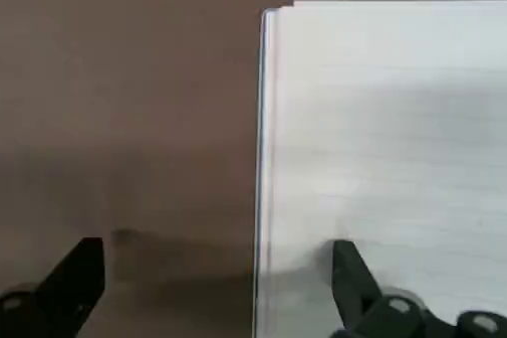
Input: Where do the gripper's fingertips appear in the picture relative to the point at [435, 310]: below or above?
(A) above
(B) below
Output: (A) above
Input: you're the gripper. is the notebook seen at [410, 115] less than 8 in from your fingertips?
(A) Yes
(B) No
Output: (A) Yes
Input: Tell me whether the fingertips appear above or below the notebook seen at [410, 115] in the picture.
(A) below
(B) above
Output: (A) below
